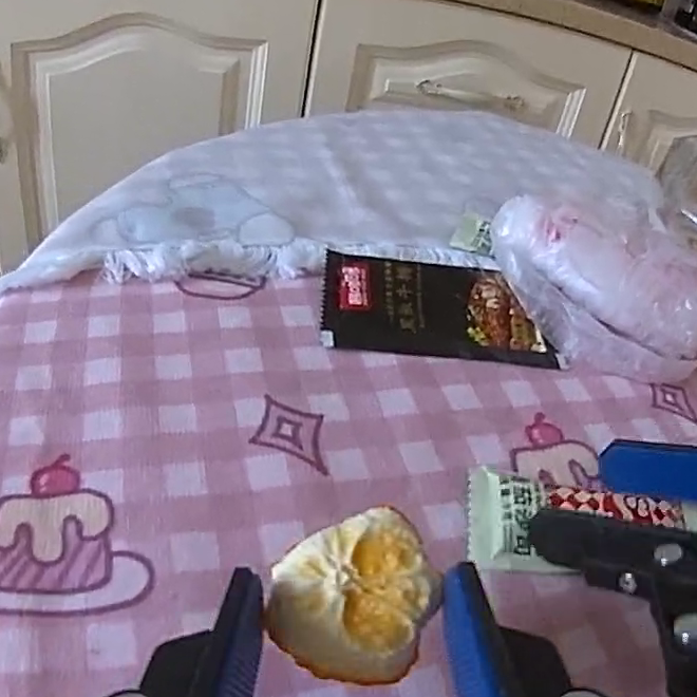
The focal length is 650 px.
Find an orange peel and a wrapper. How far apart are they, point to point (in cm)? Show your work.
Orange peel: pixel (359, 611), depth ≈ 12.1 cm
Wrapper: pixel (507, 524), depth ≈ 18.7 cm
Offset in the image plane ≈ 4.5 cm
Depth offset = 18.7 - 12.1 = 6.6 cm
Total distance = √(offset in the image plane² + depth offset²) = √(4.5² + 6.6²) = 8.0 cm
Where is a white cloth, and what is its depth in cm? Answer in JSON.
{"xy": [344, 183], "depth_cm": 32.6}
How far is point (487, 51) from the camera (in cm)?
68.0
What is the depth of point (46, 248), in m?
0.25
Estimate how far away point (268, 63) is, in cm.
66.5
